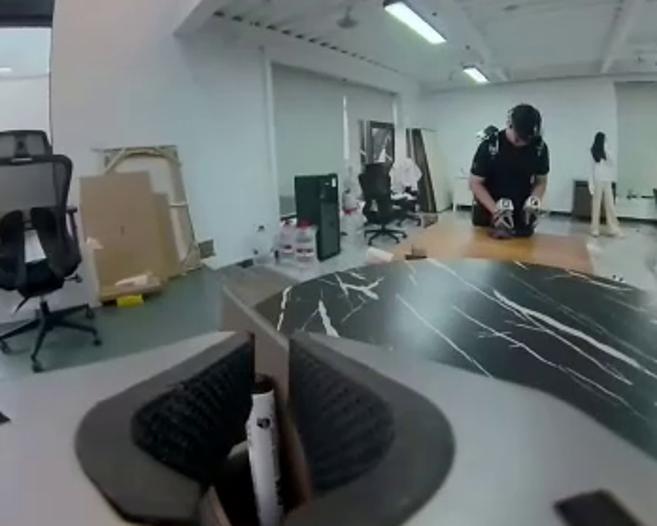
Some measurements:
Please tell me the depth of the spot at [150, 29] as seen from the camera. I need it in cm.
Roughly 188.6 centimeters from the viewpoint.
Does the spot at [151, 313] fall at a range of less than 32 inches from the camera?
nope
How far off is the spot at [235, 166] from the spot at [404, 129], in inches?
About 169.5 inches.
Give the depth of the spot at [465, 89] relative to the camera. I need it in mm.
About 5310 millimeters.
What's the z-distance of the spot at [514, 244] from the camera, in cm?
About 168.7 centimeters.
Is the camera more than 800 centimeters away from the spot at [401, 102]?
nope
